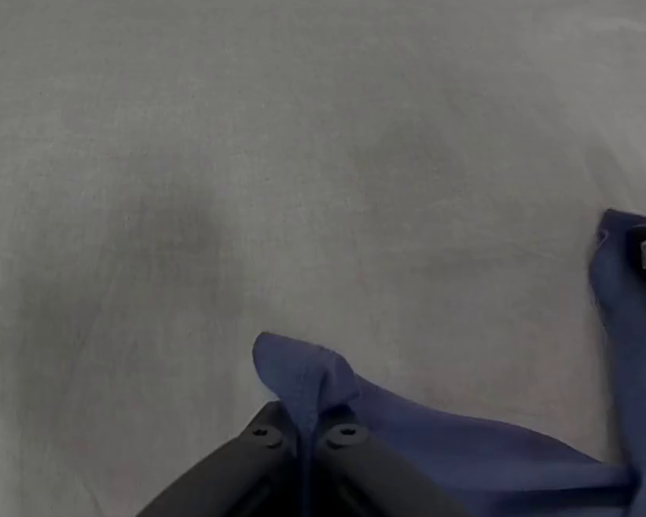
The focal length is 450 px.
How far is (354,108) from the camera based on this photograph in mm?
265

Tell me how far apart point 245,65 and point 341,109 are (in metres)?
0.071

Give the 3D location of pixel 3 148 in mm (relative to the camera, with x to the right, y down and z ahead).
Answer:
(-179, -57, 202)

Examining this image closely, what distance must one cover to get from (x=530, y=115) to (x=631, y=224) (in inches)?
4.42

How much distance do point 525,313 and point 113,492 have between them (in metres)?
0.208

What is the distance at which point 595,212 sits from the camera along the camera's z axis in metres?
0.266

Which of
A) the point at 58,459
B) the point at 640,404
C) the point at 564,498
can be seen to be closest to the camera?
the point at 58,459

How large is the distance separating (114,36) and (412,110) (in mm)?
213

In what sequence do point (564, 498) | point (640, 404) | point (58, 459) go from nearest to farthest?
point (58, 459) < point (564, 498) < point (640, 404)

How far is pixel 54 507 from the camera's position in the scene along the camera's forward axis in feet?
0.446

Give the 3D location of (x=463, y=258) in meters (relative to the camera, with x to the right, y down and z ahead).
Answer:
(0.073, 0.001, 0.227)

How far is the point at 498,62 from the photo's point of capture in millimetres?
331

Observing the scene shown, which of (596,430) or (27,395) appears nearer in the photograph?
(27,395)

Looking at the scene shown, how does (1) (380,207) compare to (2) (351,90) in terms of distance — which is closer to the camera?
(1) (380,207)

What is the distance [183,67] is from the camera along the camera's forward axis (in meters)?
0.258

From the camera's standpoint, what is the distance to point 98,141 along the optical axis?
8.55 inches

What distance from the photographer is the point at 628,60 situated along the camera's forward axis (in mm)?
403

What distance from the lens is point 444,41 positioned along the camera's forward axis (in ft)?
1.079

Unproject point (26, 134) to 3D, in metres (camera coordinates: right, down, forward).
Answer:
(-0.169, -0.067, 0.209)

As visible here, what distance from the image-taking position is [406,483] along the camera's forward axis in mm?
76

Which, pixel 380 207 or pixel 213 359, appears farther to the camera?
pixel 380 207

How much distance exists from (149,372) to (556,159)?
0.938 ft

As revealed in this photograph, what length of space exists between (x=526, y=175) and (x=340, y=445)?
239 millimetres
